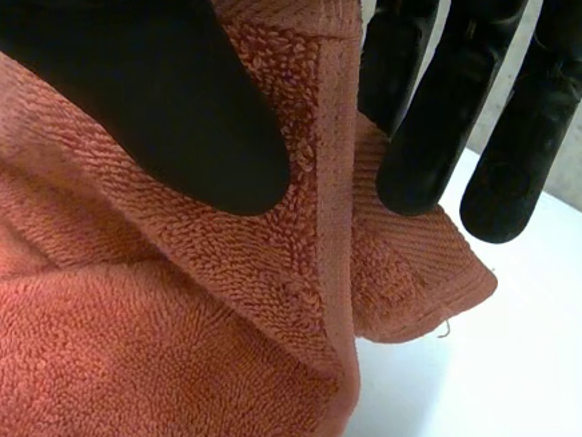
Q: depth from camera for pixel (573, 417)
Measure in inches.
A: ~11.7 in.
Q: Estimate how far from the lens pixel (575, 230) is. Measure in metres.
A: ~0.543 m.
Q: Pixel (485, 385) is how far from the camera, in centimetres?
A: ~30.3 cm.
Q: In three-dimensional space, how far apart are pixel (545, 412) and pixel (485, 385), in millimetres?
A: ~38 mm.
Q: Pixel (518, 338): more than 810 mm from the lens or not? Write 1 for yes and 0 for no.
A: 0
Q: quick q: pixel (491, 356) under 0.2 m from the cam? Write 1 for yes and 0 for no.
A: 0
